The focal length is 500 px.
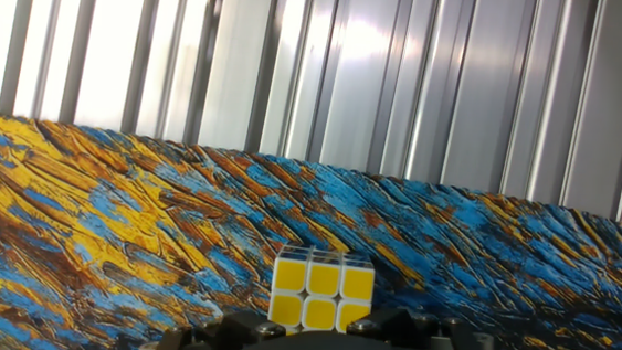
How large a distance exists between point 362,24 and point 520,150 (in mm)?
131

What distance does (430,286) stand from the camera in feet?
1.053

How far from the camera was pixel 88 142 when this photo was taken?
0.326 m

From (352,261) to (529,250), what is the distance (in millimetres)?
122

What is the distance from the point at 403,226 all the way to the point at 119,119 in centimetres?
19.6

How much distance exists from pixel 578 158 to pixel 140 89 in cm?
28.6

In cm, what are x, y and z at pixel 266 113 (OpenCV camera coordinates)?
(-2.9, -4.0, 32.6)

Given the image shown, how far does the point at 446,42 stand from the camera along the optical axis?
321mm

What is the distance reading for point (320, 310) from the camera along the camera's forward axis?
0.883ft

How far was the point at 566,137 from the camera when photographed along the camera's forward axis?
0.319m

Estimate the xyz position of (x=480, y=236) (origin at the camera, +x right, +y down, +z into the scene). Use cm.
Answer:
(10.9, 4.0, 31.9)

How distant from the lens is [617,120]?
0.318 metres

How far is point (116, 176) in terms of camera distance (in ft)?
1.069

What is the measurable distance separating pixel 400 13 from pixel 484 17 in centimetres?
5.4

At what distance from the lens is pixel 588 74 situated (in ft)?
1.044

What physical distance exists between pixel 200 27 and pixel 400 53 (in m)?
0.131

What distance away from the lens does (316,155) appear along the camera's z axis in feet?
1.063

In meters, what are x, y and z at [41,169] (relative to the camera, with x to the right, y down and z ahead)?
(-0.173, -0.004, 0.327)
